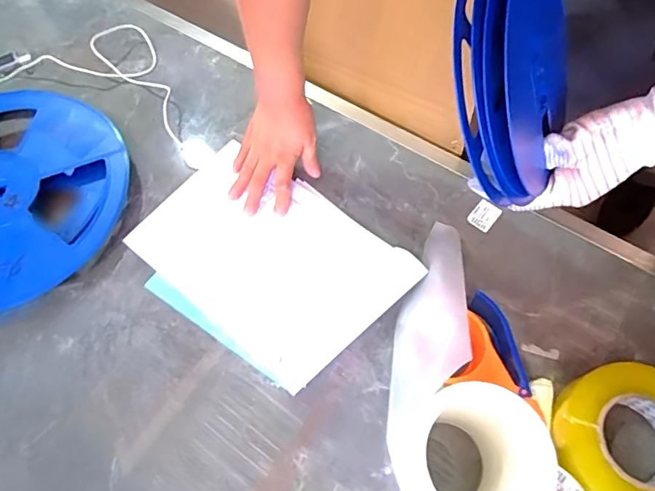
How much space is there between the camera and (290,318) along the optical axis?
567 mm

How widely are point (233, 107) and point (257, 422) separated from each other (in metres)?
0.44

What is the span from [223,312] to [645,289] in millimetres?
501

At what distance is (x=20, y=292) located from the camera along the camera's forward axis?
586 millimetres

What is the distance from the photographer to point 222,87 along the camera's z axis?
0.73 metres

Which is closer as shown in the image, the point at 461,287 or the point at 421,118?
the point at 461,287

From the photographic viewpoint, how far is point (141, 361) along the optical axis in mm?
574

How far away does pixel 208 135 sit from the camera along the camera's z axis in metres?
0.70

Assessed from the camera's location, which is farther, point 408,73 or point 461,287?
point 408,73

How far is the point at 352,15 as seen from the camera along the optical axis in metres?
0.61

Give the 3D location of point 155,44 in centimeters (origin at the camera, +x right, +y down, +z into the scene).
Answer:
(-27.4, -32.3, 77.4)

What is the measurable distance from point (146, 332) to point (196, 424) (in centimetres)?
12.8

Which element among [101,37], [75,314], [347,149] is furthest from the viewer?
[101,37]

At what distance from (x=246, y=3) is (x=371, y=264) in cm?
31.4

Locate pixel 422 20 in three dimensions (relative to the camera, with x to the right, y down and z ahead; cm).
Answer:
(12.0, -28.2, 59.1)

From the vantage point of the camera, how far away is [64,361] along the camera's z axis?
578 mm

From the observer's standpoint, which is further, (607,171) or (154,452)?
(154,452)

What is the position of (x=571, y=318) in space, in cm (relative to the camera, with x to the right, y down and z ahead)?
(28.4, 8.4, 55.4)

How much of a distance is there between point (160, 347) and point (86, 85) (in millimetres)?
438

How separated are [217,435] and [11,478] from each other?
0.21 metres

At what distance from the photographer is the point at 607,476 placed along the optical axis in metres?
0.45

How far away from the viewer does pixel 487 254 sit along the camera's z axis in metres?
0.59

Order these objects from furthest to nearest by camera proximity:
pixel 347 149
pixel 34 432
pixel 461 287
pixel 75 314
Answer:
pixel 347 149, pixel 75 314, pixel 34 432, pixel 461 287
